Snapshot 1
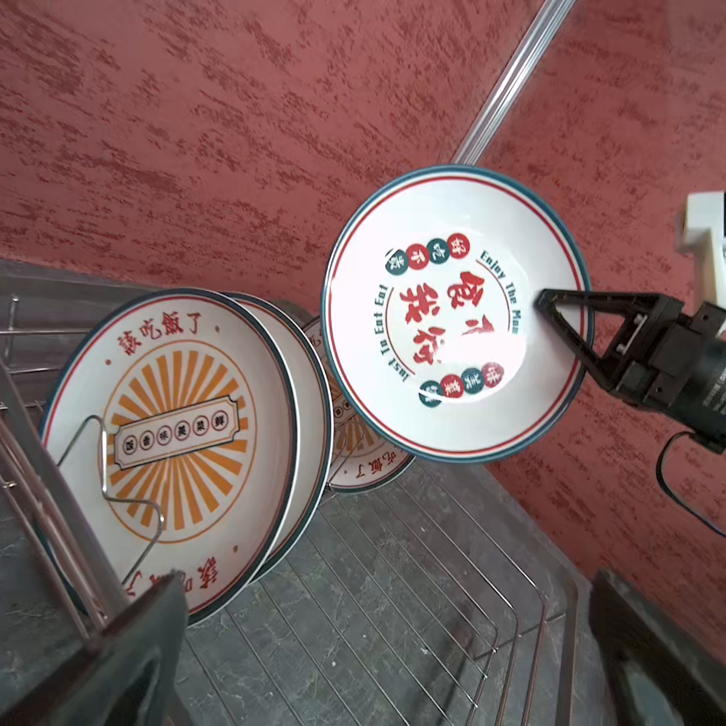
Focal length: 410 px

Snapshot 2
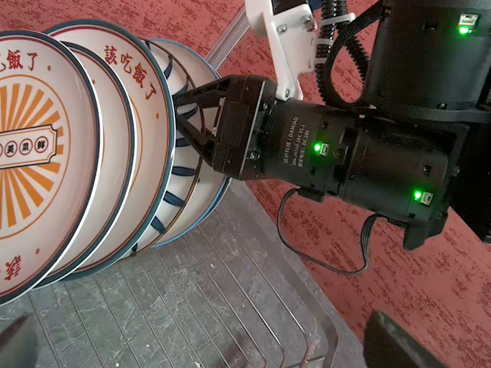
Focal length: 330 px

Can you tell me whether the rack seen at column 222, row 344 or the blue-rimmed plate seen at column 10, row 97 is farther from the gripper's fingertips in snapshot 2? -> The rack.
